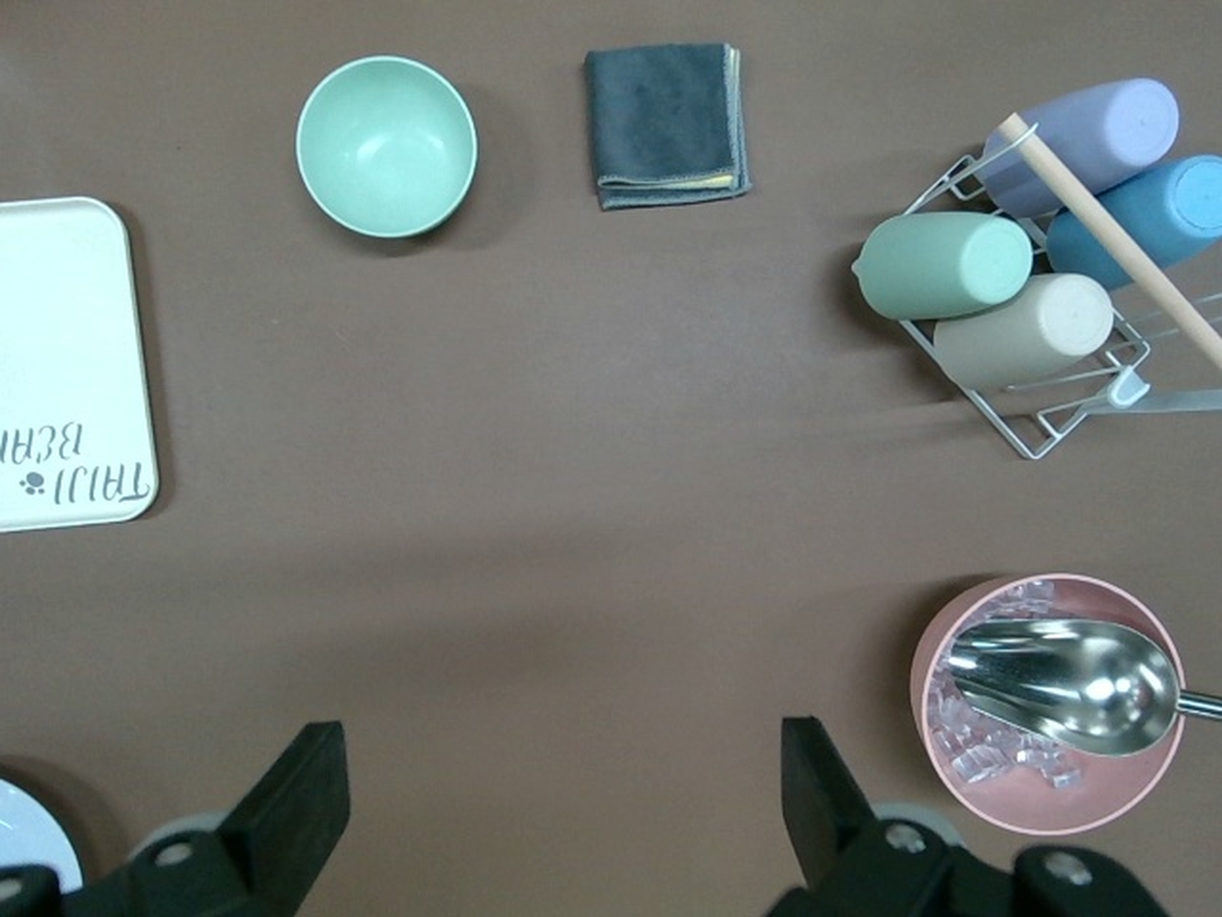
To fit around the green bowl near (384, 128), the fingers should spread 135 mm.
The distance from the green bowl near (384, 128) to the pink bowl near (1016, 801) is 728 mm.
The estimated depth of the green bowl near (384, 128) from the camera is 585 mm.
